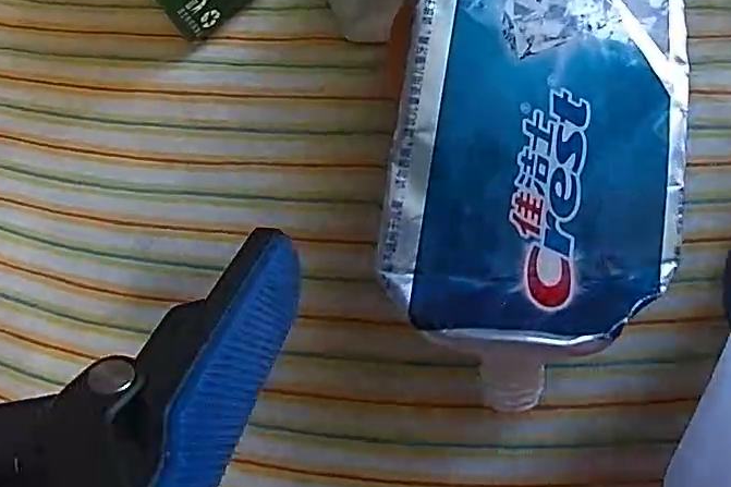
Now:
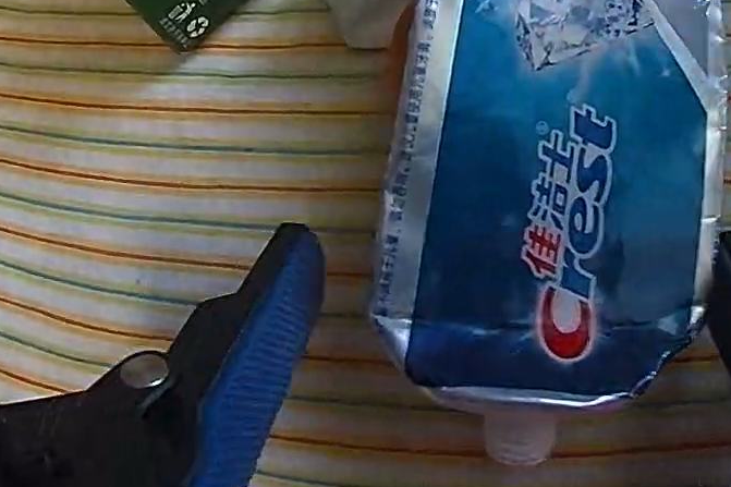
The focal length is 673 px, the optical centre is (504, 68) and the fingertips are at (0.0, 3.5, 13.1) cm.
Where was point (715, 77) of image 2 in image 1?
[677, 66]
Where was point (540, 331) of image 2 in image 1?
[526, 284]
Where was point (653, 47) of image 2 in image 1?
[621, 40]
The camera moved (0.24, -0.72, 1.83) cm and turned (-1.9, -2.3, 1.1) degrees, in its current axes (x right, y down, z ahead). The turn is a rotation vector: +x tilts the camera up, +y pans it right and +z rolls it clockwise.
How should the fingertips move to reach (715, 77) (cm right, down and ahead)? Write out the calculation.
Match in image 1: (677, 66)
Lens distortion: small
Without the rotation = (677, 66) rotated by (1.9, 2.3, -1.1) degrees = (706, 40)
Shift in y = 40 − 77 = -37 px
Pixels from centre = 40 − 68 = -28 px
Depth = (focal length × move down − pixels from centre × move ahead) / shift = (673 × (-0.72) − (-28) × 1.83) / (-37) = (-484.56 − (-51.24)) / (-37) = -433.32 / (-37) = 11.7 cm
Right of the camera = (x − centre x) × depth / focal length = (715 − 504) × 11.7 / 673 = 3.7 cm
Down from the camera = (y − centre y) × depth / focal length = (77 − 68) × 11.7 / 673 = 0.2 cm
Offset = (right, down, depth) − fingertips = (3.7, 0.2, 11.7) − (0.0, 3.5, 13.1) = (3.7, -3.3, -1.4) cm
Between the fingers? no
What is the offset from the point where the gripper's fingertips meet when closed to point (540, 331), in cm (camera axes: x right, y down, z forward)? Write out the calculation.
Match in image 1: (526, 284)
Lens distortion: too large to triangulate
Estimated depth ≈ 9.7 cm
Right of the camera ≈ 0.5 cm
Down from the camera ≈ 4.0 cm
Offset = (right, down, depth) − fingertips = (0.5, 4.0, 9.7) − (0.0, 3.5, 13.1) = (0.5, 0.5, -3.4) cm
Between the fingers? maybe
